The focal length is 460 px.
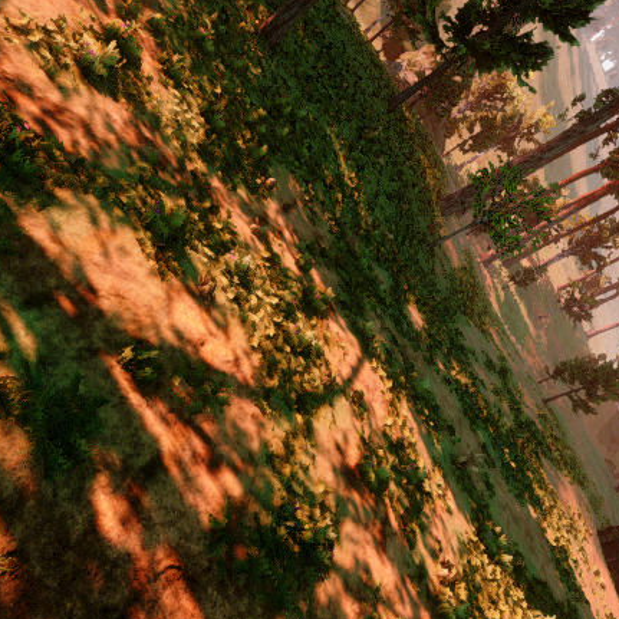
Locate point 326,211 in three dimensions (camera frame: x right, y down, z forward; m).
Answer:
(0.45, -2.90, 13.94)

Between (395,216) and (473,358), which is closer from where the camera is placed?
(395,216)

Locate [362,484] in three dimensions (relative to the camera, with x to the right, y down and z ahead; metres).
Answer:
(0.87, 3.00, 7.93)

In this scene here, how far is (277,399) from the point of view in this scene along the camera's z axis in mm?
7118

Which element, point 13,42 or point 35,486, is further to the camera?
point 13,42

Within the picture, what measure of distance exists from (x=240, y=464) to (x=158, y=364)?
1688mm

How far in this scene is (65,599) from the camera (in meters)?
3.39

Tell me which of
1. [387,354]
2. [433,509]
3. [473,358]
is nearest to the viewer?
[433,509]

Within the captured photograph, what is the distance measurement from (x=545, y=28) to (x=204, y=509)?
2381 cm

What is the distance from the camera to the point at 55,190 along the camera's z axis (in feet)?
17.6

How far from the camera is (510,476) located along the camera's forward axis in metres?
16.3

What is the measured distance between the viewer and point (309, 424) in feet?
24.4

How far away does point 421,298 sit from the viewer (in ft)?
62.0

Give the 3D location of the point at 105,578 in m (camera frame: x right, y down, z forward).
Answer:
(-1.75, 2.30, 3.72)

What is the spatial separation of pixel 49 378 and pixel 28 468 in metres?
0.87

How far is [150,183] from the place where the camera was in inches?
279

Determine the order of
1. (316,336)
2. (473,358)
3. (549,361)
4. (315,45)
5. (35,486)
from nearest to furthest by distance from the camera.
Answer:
(35,486) → (316,336) → (315,45) → (473,358) → (549,361)

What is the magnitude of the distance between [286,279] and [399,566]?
5531 millimetres

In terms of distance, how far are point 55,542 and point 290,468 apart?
3.44 meters

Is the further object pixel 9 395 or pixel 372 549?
pixel 372 549

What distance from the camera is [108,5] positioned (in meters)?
8.41

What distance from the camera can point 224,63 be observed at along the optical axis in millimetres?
11451

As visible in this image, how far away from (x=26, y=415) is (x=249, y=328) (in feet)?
13.1
